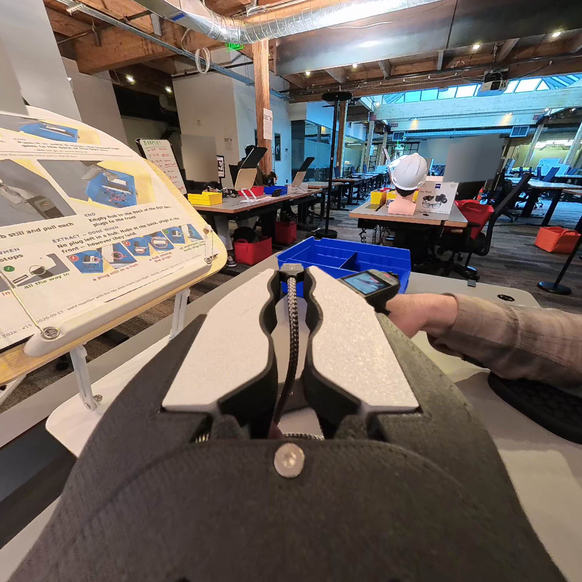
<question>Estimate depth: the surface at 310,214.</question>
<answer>495 centimetres.</answer>
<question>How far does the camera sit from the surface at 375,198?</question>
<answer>219 centimetres.</answer>
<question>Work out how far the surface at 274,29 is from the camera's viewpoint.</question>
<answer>323 centimetres.</answer>
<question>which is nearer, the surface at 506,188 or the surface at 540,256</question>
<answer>The surface at 540,256.</answer>
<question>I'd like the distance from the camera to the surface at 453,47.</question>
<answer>301 centimetres.</answer>
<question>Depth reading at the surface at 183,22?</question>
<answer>302 centimetres.</answer>
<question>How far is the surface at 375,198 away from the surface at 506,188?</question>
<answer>433 centimetres.</answer>
